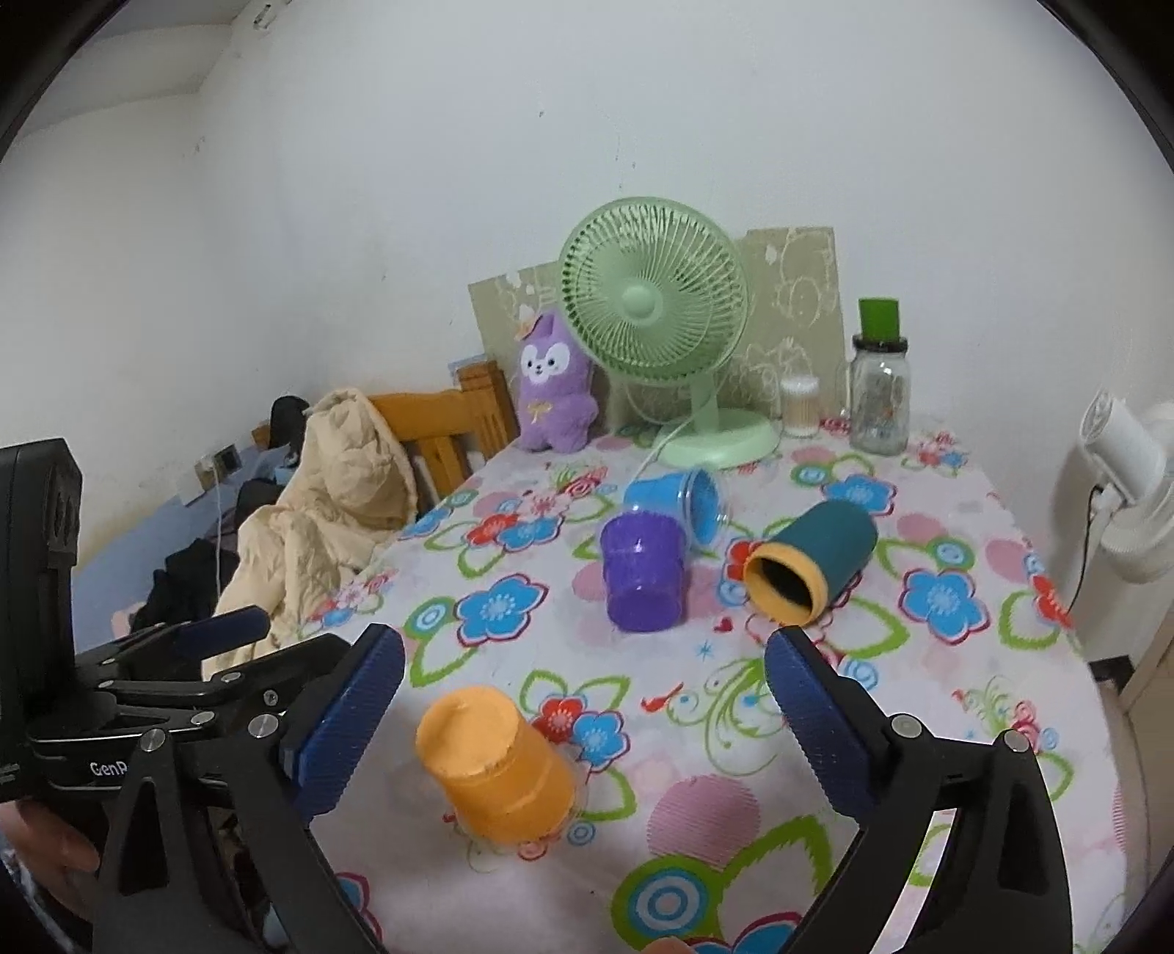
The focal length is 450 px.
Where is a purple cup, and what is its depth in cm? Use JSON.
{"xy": [642, 544], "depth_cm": 32.5}
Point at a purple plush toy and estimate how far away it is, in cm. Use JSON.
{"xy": [556, 405], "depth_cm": 66.1}
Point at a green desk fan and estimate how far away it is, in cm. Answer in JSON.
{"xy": [654, 282], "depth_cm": 41.5}
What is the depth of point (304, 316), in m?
0.884
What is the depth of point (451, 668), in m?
0.333
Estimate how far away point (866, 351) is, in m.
0.432
